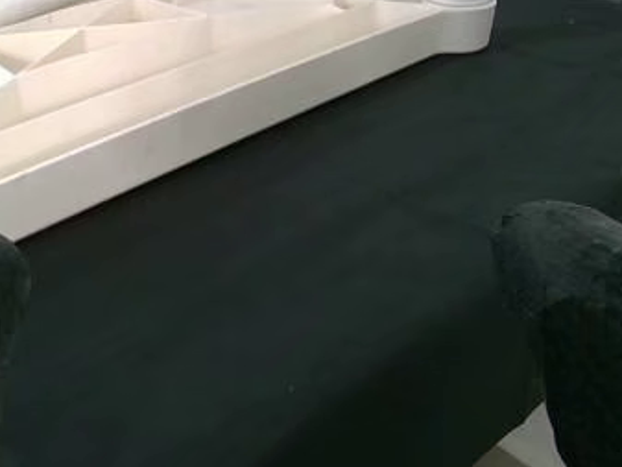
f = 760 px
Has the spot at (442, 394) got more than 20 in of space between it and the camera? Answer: no
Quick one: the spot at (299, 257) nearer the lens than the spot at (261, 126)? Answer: yes
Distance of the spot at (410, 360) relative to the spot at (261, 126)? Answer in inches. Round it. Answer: ~7 in
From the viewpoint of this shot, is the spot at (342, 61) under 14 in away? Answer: no
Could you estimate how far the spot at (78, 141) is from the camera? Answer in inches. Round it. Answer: About 15 in.
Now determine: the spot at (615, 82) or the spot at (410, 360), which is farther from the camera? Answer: The spot at (615, 82) is farther.
